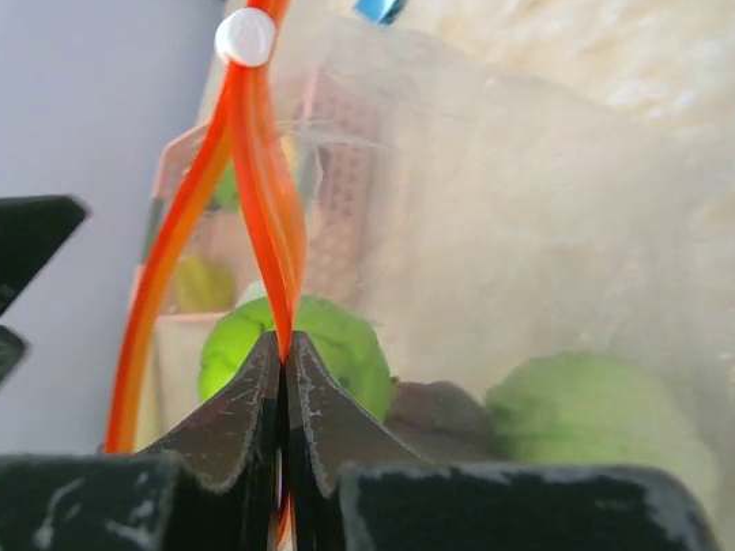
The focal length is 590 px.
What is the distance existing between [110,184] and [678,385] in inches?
29.00

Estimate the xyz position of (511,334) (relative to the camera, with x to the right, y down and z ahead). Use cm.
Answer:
(8.5, 3.5, 36.7)

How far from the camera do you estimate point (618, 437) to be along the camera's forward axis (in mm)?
307

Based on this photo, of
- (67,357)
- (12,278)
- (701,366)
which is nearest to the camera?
(12,278)

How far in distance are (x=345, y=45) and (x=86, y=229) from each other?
0.441m

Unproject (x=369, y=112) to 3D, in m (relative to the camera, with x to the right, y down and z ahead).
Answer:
(0.001, -0.147, 0.529)

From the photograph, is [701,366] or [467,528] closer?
[467,528]

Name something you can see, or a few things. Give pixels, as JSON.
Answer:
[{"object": "zipper", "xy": [266, 176]}]

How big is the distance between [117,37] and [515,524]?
92.5 centimetres

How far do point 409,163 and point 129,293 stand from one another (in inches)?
20.32

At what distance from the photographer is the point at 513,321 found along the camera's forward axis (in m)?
0.367

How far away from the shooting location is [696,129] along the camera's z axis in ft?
1.039

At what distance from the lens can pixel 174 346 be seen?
0.701 metres

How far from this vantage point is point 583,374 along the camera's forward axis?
0.329m

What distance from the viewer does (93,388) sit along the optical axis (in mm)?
781

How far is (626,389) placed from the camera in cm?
31.0

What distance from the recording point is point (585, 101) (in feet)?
1.208

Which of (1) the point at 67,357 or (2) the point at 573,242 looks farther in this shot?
(1) the point at 67,357
